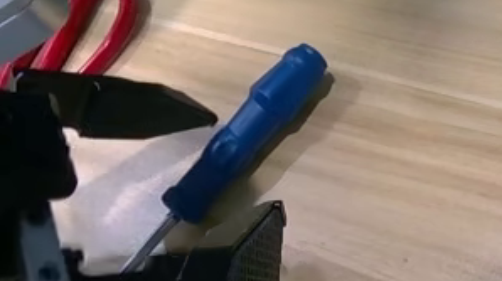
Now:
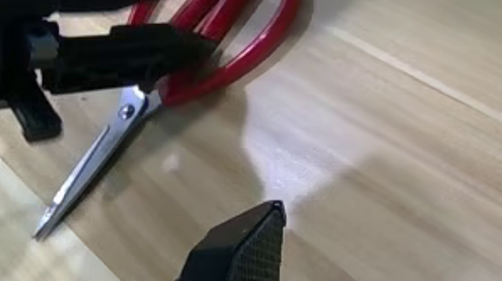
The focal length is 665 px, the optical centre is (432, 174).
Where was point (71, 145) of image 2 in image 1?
out of view
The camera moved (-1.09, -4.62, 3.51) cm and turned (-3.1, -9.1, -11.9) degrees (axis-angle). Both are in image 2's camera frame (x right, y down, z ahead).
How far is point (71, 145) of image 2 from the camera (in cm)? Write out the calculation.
Match in image 1: out of view, so can't triangulate
Depth ≈ 31.1 cm
